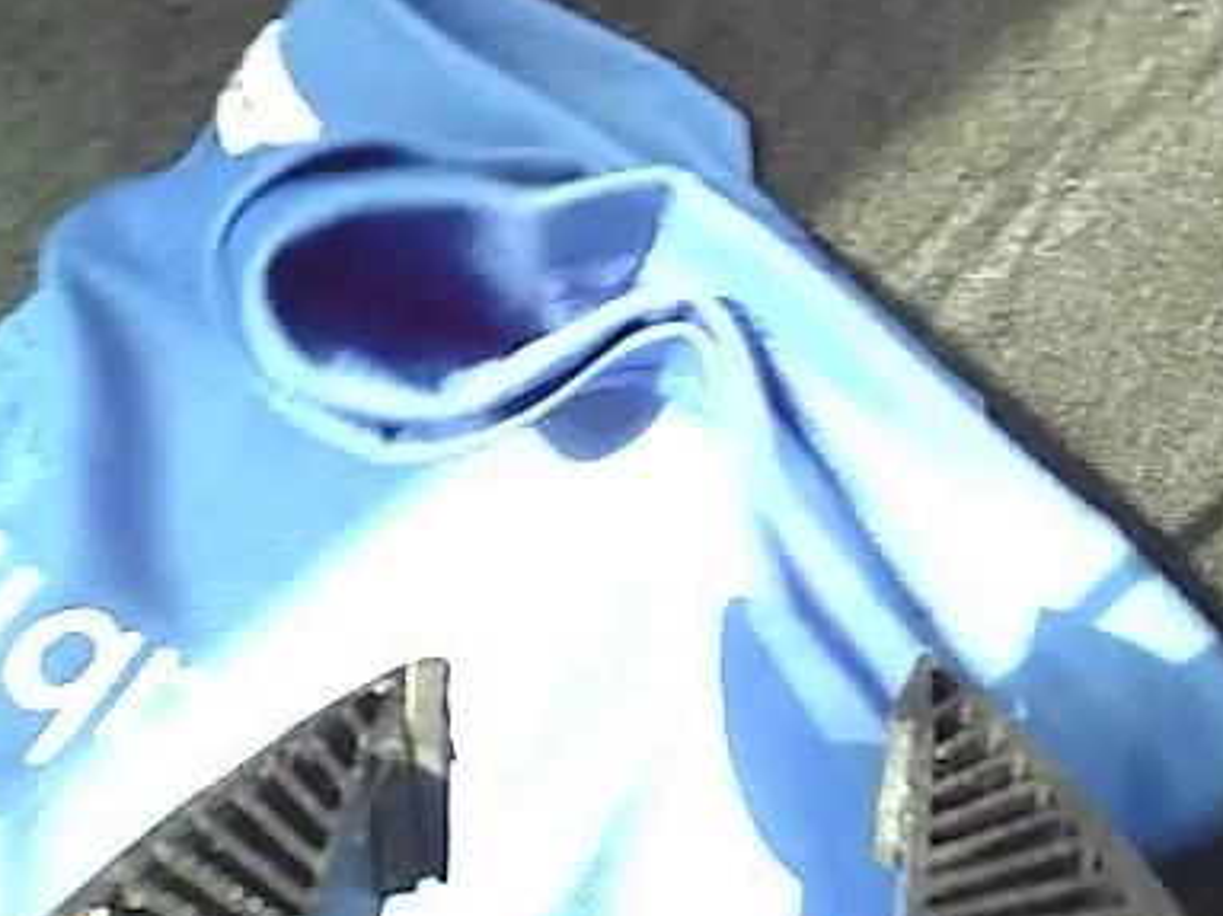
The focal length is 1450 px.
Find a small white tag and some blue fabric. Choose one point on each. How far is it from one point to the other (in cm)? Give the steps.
Small white tag: pixel (263, 113), depth ≈ 17.6 cm
Blue fabric: pixel (461, 368), depth ≈ 17.8 cm
Offset across the image ≈ 3.9 cm
Depth offset = 17.8 - 17.6 = 0.2 cm
Straight-line distance = √(offset across the image² + depth offset²) = √(3.9² + 0.2²) = 3.9 cm
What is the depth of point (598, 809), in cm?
18.8
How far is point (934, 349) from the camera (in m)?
0.181
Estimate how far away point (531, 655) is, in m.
0.186
